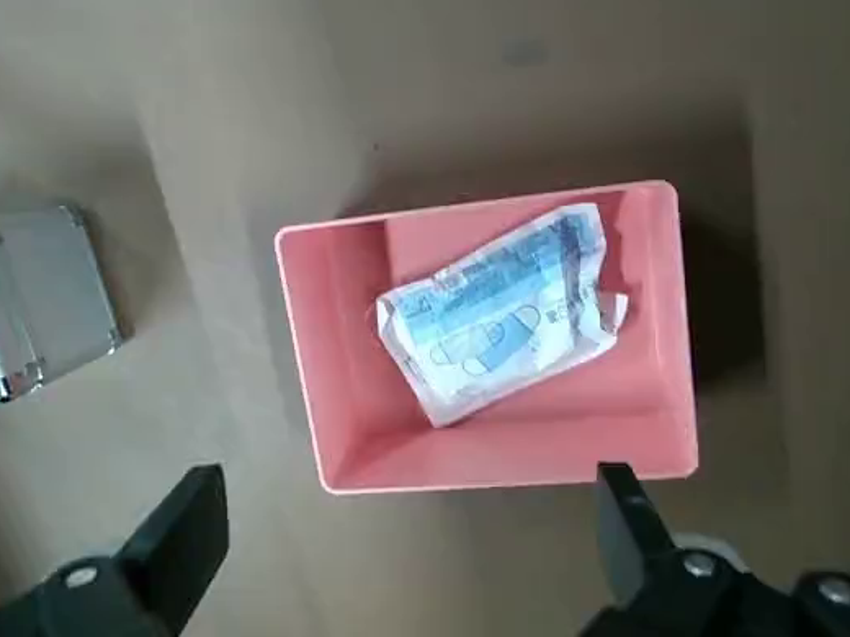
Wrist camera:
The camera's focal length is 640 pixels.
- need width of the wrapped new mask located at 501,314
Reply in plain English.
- Roughly 13.8 cm.
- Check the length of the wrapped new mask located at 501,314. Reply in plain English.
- Estimated 21.0 cm.
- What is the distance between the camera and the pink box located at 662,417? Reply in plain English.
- Looks like 58.8 cm.
